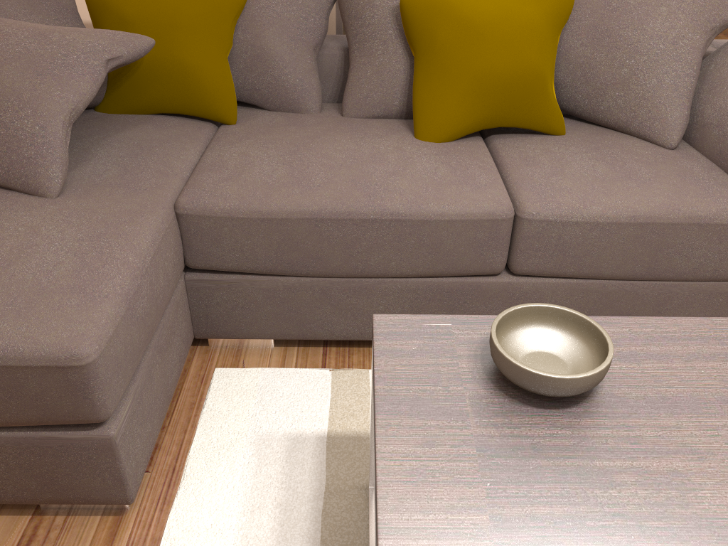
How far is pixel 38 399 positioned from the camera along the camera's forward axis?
1.33 meters

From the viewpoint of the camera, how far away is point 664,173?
6.48ft

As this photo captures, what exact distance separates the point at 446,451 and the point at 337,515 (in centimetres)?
65

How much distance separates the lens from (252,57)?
2.41 meters

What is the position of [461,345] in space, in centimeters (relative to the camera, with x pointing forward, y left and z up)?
(126, -20, -14)

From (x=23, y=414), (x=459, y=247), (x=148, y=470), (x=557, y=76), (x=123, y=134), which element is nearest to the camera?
(x=23, y=414)

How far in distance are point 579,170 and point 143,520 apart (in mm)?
1601

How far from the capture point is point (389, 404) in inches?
44.1

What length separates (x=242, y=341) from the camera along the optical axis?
2.11 metres

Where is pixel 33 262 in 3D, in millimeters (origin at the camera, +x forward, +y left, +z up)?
(1483, 777, 24)

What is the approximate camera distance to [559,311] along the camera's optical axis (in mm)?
1239

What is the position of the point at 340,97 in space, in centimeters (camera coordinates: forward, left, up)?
(264, 10, 73)

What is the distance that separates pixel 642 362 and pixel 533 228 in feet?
2.27

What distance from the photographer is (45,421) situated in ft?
4.51

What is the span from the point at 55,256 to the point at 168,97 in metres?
1.01

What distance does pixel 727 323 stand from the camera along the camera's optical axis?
4.38 feet

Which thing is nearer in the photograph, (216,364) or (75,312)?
(75,312)

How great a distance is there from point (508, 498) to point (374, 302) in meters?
1.08

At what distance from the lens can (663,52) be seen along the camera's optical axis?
81.9 inches

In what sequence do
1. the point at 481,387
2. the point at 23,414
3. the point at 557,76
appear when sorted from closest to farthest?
the point at 481,387 → the point at 23,414 → the point at 557,76

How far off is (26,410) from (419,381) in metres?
0.85

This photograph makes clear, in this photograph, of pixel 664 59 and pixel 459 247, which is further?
pixel 664 59

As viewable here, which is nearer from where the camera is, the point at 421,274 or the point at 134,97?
the point at 421,274
